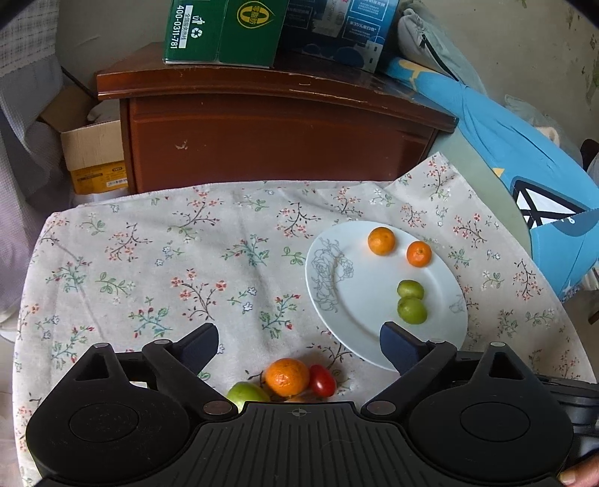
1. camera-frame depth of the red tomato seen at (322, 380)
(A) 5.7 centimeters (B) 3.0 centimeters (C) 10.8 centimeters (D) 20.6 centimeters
D
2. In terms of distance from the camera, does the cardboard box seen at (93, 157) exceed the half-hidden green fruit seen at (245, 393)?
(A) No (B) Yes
B
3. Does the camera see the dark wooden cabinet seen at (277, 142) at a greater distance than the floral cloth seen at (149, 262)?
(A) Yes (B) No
A
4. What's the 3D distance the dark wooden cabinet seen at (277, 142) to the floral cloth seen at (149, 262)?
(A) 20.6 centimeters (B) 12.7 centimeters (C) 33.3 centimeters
A
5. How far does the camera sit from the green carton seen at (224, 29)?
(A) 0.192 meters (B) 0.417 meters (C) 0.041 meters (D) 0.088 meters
A
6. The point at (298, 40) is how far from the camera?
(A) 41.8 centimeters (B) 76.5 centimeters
A
